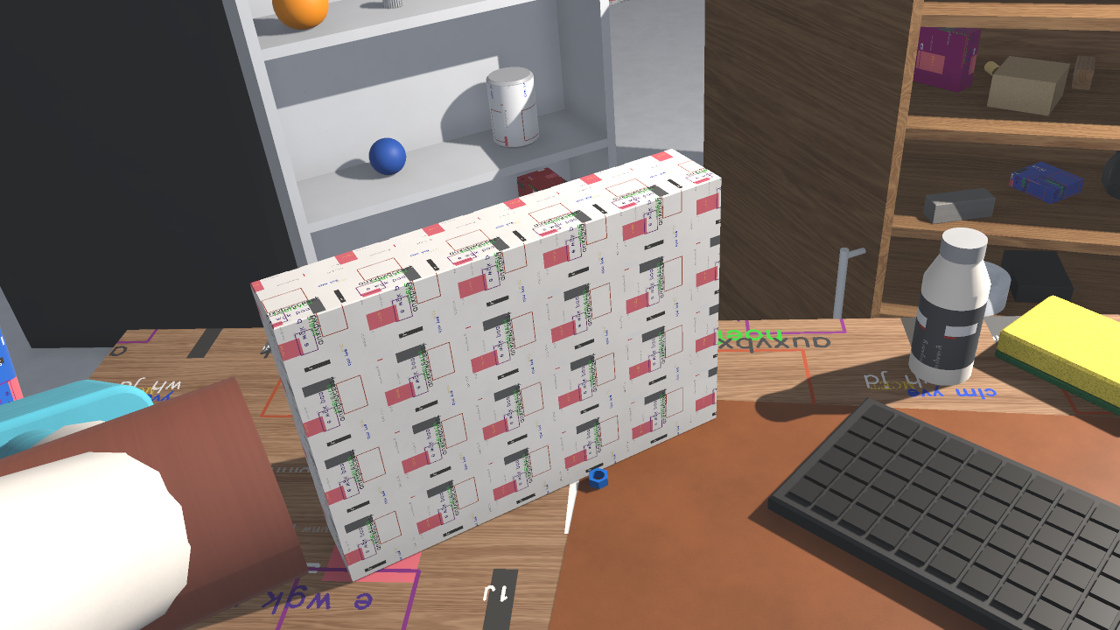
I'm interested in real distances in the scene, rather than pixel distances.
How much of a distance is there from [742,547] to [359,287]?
11.47 inches

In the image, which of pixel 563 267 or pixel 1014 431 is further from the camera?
pixel 1014 431

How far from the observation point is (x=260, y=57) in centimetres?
117.9

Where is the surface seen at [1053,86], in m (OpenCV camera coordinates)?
(0.732, -0.339, 1.369)

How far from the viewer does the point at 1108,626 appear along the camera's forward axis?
0.502 meters

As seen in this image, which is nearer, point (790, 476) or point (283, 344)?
point (283, 344)

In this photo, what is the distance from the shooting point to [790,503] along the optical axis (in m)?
0.597

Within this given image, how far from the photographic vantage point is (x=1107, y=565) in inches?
21.05

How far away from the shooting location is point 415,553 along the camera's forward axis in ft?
1.985

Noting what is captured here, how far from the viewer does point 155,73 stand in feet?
5.418

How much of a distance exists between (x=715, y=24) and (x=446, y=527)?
0.999m

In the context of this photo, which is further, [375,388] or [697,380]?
[697,380]

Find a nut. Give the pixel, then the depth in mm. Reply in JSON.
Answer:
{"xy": [598, 474], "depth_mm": 648}

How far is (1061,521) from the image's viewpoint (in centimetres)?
56.3

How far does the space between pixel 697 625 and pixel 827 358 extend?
0.917 feet

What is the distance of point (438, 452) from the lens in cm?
57.3

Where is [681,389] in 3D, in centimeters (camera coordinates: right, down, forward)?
(8.6, 5.3, 65.6)

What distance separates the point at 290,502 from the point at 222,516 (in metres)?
0.364
